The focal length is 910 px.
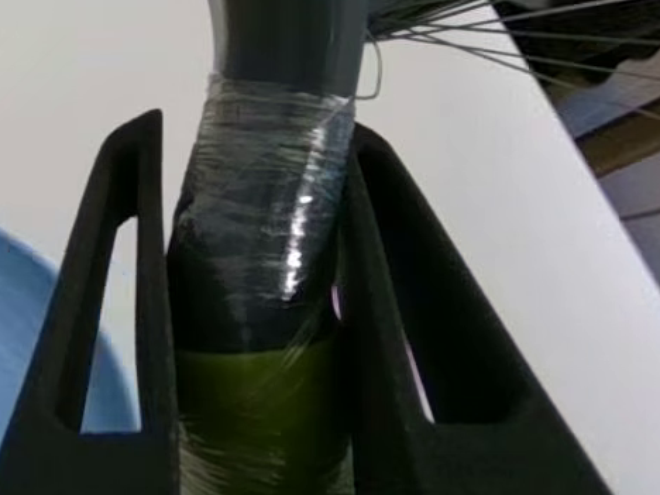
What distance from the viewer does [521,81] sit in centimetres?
65.1

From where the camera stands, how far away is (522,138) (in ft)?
2.06

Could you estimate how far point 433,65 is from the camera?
0.60 m

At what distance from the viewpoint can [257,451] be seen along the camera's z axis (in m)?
0.10

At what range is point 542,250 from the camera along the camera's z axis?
0.59 metres

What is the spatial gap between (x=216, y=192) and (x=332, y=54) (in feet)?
0.06

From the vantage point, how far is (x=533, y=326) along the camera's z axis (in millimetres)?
564

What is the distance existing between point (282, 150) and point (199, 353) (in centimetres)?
2.4

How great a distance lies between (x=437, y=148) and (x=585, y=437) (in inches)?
7.34

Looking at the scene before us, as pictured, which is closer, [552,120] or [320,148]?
[320,148]

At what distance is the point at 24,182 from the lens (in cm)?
39.6

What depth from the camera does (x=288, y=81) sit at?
97 millimetres

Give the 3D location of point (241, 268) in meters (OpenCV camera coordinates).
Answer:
(-0.010, 0.002, 0.098)

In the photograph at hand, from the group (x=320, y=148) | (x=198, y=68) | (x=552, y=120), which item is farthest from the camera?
(x=552, y=120)

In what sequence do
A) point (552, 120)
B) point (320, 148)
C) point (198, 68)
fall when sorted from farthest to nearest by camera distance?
point (552, 120) → point (198, 68) → point (320, 148)

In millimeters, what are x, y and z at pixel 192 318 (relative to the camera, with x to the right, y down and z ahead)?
(-15, 8, 99)

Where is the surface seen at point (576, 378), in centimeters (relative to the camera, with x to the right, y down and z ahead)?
(14.0, 7.6, 56.9)

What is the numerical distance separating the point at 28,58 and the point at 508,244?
309 mm

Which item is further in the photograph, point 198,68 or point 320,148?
point 198,68

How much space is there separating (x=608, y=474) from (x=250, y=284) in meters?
0.50

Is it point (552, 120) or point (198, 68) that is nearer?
point (198, 68)

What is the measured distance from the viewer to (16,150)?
399 millimetres

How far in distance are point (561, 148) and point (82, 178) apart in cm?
35.9
